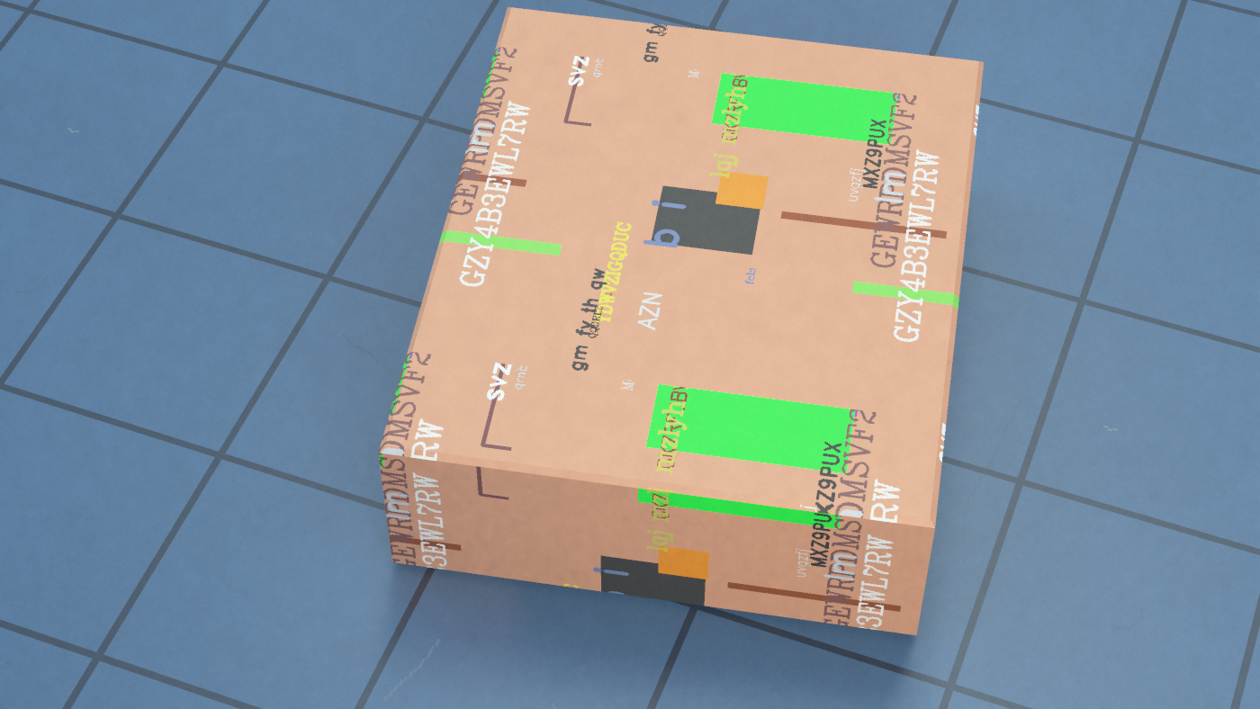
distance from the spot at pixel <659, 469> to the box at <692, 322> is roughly 2.6 cm
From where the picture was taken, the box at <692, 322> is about 33.2 cm away.
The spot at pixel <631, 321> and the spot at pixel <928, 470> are 4.6 cm apart.
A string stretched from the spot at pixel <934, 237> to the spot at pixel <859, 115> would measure 2.6 cm.
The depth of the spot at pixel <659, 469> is 31.6 cm.
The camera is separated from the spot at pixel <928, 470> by 31.6 cm.
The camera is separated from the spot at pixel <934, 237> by 34.3 cm.
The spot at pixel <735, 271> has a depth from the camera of 33.8 cm.
